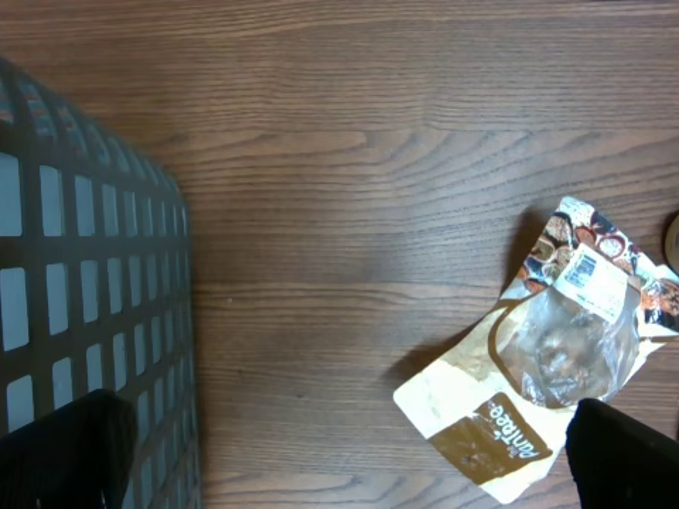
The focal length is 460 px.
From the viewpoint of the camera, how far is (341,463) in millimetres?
384

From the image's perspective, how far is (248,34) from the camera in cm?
37.4

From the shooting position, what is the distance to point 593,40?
35.8 cm

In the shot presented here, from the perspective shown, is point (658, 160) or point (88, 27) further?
point (88, 27)

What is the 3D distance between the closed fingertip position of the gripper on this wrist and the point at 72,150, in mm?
156

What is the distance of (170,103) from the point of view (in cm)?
38.0

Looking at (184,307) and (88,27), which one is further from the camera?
(88,27)

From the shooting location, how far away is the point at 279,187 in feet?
1.238

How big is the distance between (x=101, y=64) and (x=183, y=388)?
27.3 cm

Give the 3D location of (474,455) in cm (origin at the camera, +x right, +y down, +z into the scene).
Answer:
(10.0, 14.9, 33.6)

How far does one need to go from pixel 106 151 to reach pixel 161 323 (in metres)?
0.110

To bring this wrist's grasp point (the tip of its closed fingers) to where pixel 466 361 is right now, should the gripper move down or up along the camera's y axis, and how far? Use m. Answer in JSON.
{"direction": "down", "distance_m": 0.044}

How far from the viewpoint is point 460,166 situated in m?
0.368

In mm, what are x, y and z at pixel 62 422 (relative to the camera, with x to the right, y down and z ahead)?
(-46, 28, 77)

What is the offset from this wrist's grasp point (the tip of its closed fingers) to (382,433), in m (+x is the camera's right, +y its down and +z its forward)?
(0.035, 0.115, 0.286)

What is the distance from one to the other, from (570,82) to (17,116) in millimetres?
369

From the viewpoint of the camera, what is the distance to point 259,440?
1.272 feet

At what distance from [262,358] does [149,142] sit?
20.3cm

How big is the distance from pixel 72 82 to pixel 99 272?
26.6 centimetres

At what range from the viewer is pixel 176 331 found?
31.4 centimetres

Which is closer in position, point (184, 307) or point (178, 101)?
point (184, 307)

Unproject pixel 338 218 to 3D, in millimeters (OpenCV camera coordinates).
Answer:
(0, -29, 375)

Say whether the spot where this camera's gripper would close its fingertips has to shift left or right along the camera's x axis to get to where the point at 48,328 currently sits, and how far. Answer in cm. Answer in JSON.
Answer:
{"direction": "left", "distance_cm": 9.9}

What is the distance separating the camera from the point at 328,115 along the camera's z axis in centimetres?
37.3

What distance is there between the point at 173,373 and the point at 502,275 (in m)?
0.258
